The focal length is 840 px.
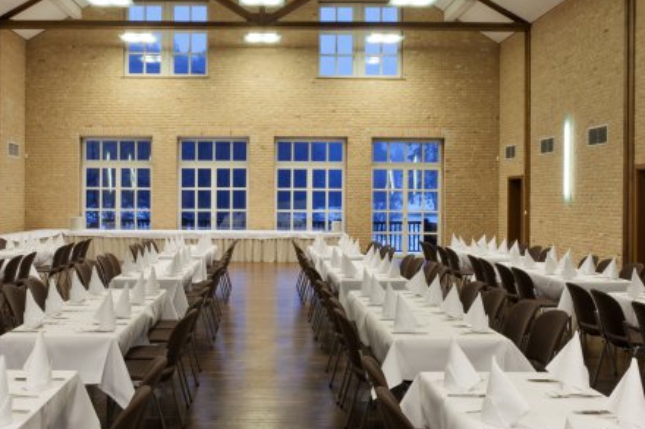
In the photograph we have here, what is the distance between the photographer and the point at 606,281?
915 cm

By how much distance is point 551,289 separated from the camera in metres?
9.76

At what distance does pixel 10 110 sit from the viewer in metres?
17.0

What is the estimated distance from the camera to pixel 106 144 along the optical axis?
1854 centimetres

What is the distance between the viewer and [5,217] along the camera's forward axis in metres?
16.8

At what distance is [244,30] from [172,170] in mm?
3560

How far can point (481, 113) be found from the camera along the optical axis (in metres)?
18.9

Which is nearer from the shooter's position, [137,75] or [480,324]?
[480,324]

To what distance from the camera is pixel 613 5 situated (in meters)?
13.0

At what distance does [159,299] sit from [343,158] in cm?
1173

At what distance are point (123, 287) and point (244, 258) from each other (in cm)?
1095

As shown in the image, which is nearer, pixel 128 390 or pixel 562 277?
pixel 128 390

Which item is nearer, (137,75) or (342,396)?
(342,396)

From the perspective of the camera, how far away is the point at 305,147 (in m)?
18.9

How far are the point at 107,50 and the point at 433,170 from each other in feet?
25.2

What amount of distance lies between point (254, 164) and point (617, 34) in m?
8.47

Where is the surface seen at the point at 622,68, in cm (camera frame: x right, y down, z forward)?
(435, -215, 1263)

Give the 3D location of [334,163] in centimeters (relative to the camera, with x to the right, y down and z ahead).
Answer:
(25, -116, 1896)

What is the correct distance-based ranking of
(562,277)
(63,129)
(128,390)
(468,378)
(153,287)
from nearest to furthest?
(468,378) → (128,390) → (153,287) → (562,277) → (63,129)

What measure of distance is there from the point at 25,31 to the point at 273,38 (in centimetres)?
590

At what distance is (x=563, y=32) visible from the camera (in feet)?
49.5

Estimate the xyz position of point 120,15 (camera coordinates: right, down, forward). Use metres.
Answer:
(-4.48, -4.42, 18.33)

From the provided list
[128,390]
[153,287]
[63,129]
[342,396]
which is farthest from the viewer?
[63,129]
